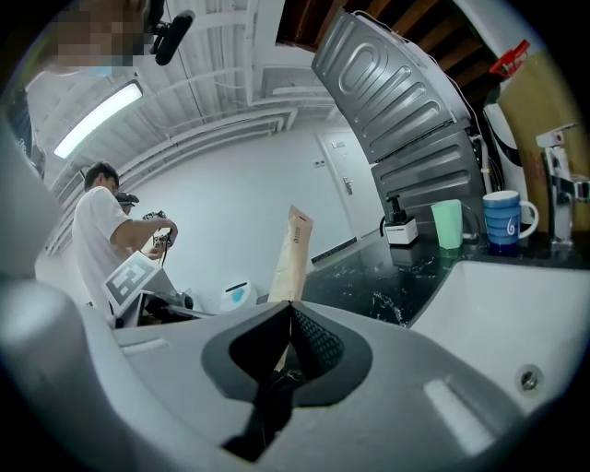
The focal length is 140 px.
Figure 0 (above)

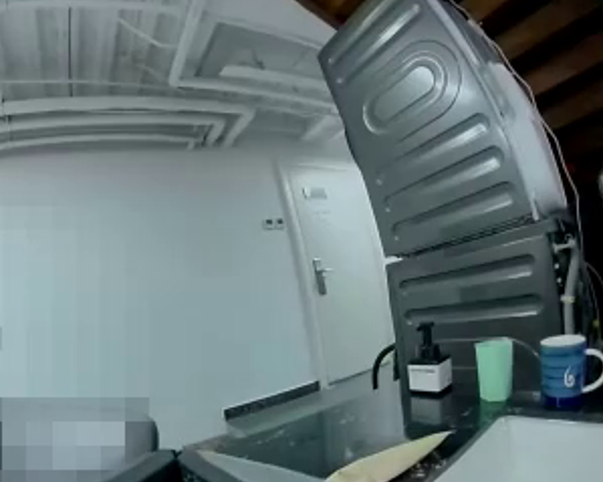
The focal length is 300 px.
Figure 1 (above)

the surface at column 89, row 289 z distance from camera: 162 cm
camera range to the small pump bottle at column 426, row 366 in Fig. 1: 58 cm
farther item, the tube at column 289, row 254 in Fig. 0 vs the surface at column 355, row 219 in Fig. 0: the surface at column 355, row 219 in Fig. 0
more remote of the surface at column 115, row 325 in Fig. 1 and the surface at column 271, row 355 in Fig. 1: the surface at column 271, row 355 in Fig. 1
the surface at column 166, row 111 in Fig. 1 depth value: 198 cm
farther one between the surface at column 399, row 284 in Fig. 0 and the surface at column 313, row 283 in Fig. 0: the surface at column 313, row 283 in Fig. 0
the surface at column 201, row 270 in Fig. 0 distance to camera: 173 cm
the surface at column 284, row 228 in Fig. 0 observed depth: 200 cm
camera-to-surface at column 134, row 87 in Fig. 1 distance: 194 cm
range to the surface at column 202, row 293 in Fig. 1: 209 cm
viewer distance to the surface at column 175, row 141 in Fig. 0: 121 cm
